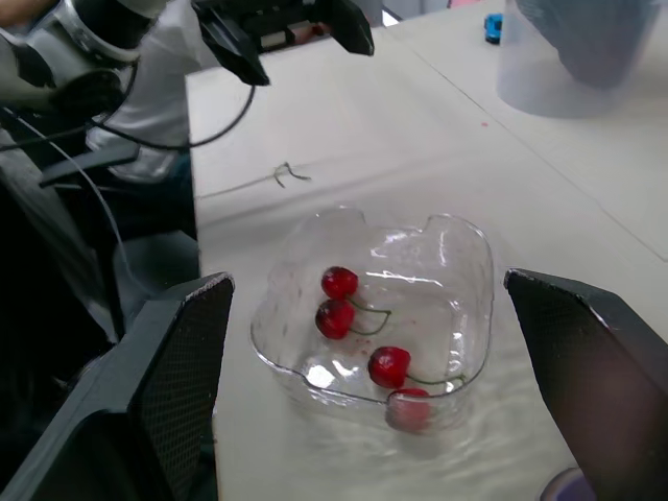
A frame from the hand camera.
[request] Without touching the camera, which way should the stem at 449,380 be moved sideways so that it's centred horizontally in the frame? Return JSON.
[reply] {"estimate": "left"}
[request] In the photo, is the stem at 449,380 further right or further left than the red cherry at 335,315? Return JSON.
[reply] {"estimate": "right"}
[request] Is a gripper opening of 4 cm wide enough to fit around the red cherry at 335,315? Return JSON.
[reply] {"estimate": true}
